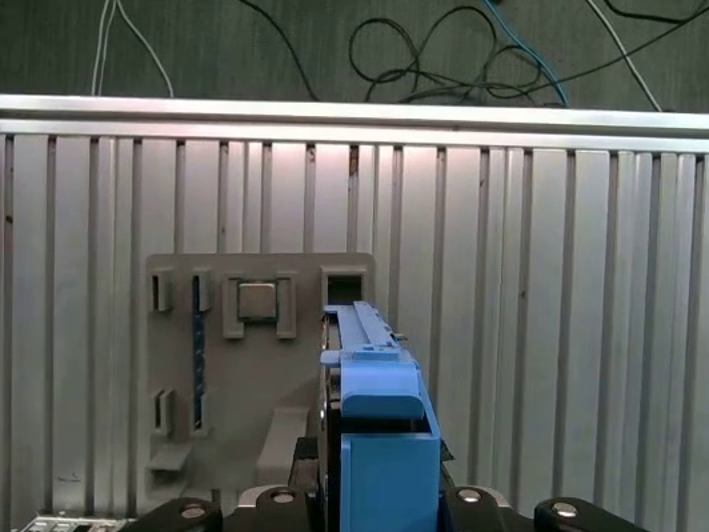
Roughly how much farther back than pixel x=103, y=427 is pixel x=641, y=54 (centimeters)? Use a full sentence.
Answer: Pixel x=641, y=54 is farther from the camera than pixel x=103, y=427 by 85.5 cm.
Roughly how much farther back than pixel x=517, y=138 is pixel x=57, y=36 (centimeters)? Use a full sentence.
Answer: Pixel x=57, y=36 is farther from the camera than pixel x=517, y=138 by 78.9 cm.
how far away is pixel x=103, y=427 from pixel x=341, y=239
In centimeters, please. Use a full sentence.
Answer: The actual distance between pixel x=341, y=239 and pixel x=103, y=427 is close to 28.5 cm.
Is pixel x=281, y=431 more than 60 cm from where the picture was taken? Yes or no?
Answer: No.
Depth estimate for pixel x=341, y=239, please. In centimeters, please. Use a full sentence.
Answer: The distance between the lens and pixel x=341, y=239 is 48.7 cm.
